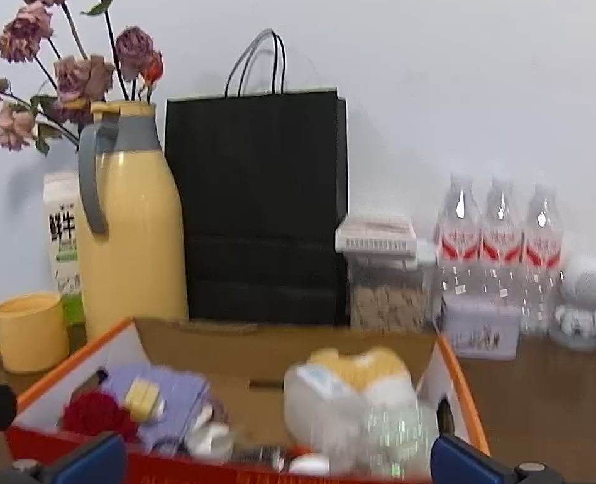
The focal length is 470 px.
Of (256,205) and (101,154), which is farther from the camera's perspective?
(256,205)

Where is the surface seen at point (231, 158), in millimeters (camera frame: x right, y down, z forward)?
(-88, -115, 624)

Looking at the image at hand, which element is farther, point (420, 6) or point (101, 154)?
point (420, 6)

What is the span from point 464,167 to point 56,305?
58.6 centimetres

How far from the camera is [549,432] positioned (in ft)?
1.232

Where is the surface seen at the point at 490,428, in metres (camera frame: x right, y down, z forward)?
(0.184, 0.168, 0.389)

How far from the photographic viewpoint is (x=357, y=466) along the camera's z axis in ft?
1.021

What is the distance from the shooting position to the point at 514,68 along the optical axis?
612 mm

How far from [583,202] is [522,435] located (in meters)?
0.415

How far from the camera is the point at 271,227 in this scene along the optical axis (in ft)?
2.030

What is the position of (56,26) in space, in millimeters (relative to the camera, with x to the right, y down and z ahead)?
(-450, -440, 750)

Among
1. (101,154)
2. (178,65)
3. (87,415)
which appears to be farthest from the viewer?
(178,65)

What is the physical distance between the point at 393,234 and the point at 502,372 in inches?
8.40

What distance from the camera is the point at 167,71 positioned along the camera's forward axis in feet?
2.384

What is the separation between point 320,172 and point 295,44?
0.238 metres

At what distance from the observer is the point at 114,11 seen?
725 mm

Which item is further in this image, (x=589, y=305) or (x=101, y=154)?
(x=589, y=305)

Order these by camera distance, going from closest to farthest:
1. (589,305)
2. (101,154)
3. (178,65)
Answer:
1. (101,154)
2. (589,305)
3. (178,65)

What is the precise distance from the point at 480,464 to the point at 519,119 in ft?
2.111

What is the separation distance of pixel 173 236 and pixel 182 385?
233 millimetres

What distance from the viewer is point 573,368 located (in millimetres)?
518

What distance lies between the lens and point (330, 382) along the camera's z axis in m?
0.344

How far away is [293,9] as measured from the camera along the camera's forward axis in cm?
66.7
